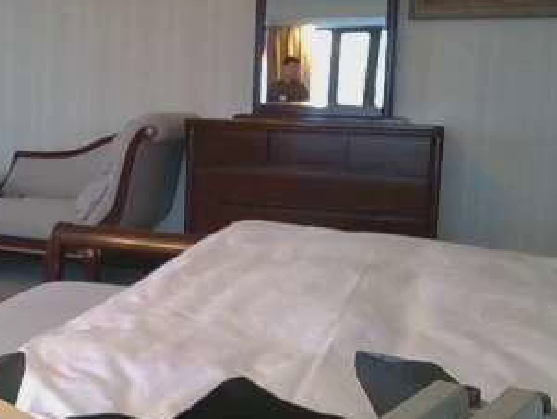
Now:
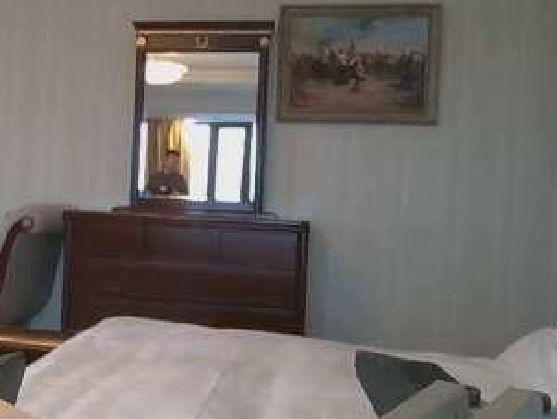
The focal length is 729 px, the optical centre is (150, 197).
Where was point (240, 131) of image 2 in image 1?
[364, 37]
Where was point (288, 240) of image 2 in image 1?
[420, 146]
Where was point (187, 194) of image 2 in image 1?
[308, 101]
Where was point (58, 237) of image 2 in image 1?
[179, 145]
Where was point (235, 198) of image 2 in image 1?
[359, 104]
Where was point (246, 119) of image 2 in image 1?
[372, 22]
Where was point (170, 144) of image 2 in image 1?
[290, 52]
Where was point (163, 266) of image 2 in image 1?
[287, 174]
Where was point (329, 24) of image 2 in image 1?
out of view
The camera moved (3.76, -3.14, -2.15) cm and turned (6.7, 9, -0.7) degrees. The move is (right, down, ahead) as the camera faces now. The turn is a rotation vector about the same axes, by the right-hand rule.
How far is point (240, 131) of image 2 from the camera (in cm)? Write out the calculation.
Match in image 1: (364, 37)
Lens distortion: small
Corrected for the turn = (364, 37) rotated by (-6.7, -9, 0.7) degrees = (243, 130)
Disparity in x = 243 − 240 = 3 px, too small to triangulate
Estimated depth ≈ 366.5 cm
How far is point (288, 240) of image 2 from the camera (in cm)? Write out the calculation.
Match in image 1: (420, 146)
Lens distortion: small
Corrected for the turn = (420, 146) rotated by (-6.7, -9, 0.7) degrees = (296, 234)
Disparity in x = 296 − 288 = 8 px, too small to triangulate
Estimated depth ≈ 320.5 cm
